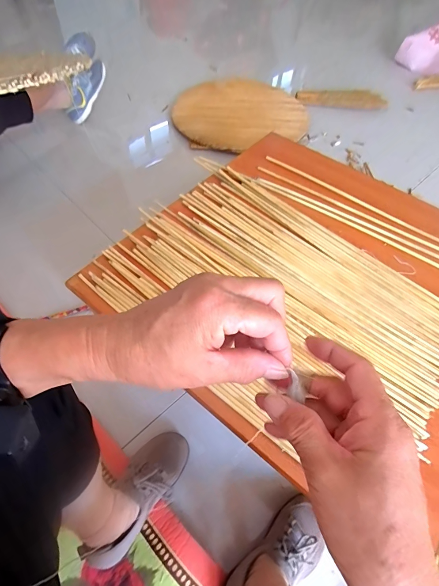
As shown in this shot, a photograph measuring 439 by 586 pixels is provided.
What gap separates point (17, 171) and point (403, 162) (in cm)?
157.4

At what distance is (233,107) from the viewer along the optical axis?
1405 mm

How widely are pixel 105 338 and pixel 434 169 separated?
145.8 centimetres

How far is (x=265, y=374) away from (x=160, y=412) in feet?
1.819

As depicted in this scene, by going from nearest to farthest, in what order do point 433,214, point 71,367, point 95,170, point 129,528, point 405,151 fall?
point 71,367 < point 129,528 < point 433,214 < point 405,151 < point 95,170

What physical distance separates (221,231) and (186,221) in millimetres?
80

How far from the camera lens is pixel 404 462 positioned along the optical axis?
0.573 ft

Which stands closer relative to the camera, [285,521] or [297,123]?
[285,521]

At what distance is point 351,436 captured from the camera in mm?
193

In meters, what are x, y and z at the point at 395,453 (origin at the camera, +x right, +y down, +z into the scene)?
(0.095, 0.087, 0.175)

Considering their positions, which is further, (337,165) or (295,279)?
(337,165)

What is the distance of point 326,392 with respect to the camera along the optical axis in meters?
0.231

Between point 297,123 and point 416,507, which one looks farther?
point 297,123

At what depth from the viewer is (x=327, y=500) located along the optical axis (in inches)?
6.90

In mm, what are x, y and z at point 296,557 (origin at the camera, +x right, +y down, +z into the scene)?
(127, 434, 530)

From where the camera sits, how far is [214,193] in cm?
76.4

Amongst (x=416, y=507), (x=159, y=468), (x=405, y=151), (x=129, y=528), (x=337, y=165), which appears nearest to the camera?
(x=416, y=507)

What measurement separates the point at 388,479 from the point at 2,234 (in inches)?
42.48

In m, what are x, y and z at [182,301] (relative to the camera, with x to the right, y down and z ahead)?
(-0.024, 0.005, 0.208)

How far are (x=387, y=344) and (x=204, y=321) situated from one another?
47.7 centimetres

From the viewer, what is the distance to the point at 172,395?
0.731 meters

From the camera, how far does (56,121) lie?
4.100 feet

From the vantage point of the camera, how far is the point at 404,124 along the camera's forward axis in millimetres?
1397
